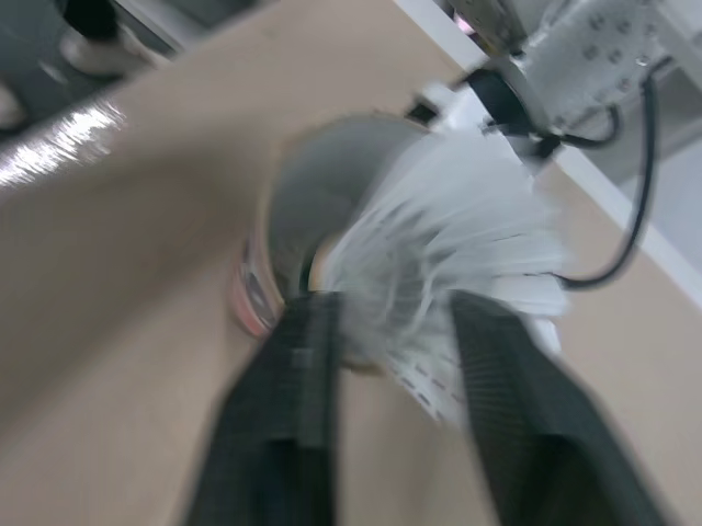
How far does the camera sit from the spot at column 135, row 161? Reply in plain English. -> The camera is separated from the spot at column 135, row 161 by 23.3 cm.
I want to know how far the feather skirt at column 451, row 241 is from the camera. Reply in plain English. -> The distance from the camera to the feather skirt at column 451, row 241 is 11.7 cm.
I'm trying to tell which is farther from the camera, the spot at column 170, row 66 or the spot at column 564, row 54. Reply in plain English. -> Seen from the camera, of the spot at column 170, row 66 and the spot at column 564, row 54 the further one is the spot at column 170, row 66.
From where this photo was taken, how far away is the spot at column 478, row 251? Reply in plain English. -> In this image, the depth of the spot at column 478, row 251 is roughly 11.8 cm.
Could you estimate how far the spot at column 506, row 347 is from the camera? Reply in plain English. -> The spot at column 506, row 347 lies at roughly 7.2 cm from the camera.
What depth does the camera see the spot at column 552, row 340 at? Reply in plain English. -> The z-distance from the camera to the spot at column 552, row 340 is 11.7 cm.
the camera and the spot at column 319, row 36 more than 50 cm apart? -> No
